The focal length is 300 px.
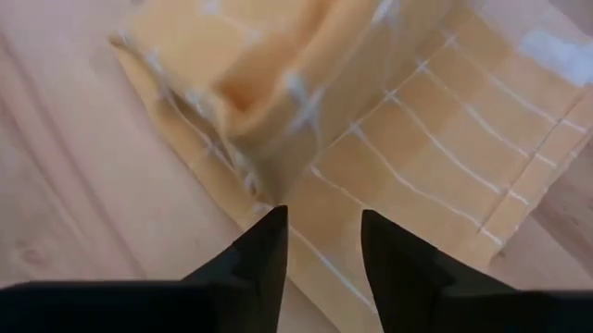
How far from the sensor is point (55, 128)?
13.7 cm

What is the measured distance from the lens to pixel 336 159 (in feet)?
0.476

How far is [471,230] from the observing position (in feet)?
0.482

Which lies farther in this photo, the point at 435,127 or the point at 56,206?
the point at 435,127

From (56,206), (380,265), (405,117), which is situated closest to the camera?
(380,265)

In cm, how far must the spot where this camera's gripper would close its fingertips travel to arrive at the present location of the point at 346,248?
3.6

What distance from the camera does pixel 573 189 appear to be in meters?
0.166

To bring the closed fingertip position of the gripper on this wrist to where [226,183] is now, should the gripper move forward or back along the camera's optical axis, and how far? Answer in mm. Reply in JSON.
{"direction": "forward", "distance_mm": 30}

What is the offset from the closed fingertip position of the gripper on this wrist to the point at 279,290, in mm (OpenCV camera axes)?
(-16, 17, -24)

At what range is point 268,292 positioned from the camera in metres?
0.067

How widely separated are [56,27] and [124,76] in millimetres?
43

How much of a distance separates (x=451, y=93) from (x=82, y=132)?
7.47 inches

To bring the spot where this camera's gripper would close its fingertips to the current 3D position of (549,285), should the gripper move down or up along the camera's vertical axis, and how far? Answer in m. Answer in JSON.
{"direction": "down", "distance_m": 0.040}

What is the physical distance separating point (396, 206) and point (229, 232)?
0.079m

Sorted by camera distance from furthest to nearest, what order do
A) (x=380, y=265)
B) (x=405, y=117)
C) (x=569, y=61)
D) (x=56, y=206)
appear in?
(x=569, y=61)
(x=405, y=117)
(x=56, y=206)
(x=380, y=265)

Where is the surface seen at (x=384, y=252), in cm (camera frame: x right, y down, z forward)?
(2.4, 2.4, 8.4)

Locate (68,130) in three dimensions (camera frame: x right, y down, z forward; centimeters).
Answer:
(-10.7, -1.7, 13.8)

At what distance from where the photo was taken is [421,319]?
65mm

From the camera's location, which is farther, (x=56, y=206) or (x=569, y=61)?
(x=569, y=61)

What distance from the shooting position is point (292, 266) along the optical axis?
0.133 m

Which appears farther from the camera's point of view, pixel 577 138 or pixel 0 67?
pixel 577 138

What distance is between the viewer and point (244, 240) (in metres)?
0.076

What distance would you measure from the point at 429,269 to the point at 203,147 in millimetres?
111

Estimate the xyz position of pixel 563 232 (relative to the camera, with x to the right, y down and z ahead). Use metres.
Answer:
(0.142, 0.035, 0.158)

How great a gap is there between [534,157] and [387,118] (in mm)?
86

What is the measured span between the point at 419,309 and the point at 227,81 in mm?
97

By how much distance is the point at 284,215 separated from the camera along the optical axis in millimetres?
96
